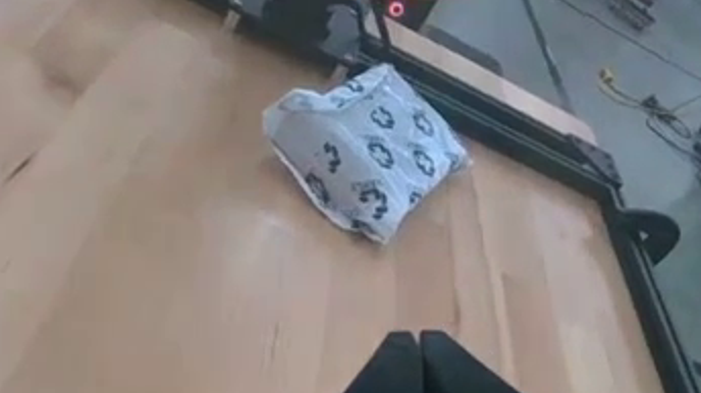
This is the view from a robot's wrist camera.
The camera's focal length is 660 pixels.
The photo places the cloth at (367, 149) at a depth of 47 cm.
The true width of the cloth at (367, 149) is 11 cm.
